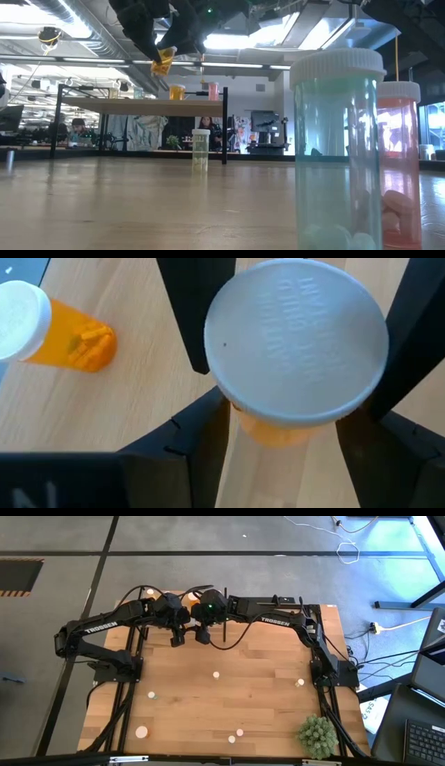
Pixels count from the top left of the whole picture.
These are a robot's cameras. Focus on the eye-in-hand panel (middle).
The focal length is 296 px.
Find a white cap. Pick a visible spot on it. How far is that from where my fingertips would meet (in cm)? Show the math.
Where the fingertips would meet: at (285, 400), depth ~ 11.0 cm
White cap: at (297, 342), depth ~ 7.3 cm
Ahead = object depth - fingertip depth = 7.3 - 11.0 = -3.7 cm
Right of the fingertips ~ 0.0 cm
Down from the fingertips ~ -2.1 cm
Distance = sqrt(ahead**2 + right**2 + down**2) = sqrt((-3.7)**2 + 0.0**2 + (-2.1)**2) = 4.3 cm
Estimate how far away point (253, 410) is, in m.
0.068
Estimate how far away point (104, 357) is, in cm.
21.7
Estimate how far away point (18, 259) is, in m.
1.457
